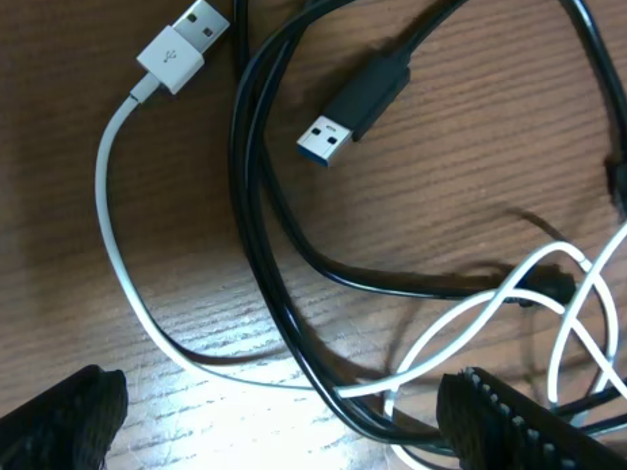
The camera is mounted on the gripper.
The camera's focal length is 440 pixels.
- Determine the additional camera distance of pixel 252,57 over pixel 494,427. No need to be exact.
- Pixel 252,57 sits 5 cm further back.
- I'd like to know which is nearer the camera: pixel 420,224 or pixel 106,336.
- That would be pixel 106,336.
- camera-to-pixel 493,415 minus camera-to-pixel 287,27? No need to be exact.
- My estimate is -5 cm.
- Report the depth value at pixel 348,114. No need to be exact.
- It's roughly 13 cm from the lens.
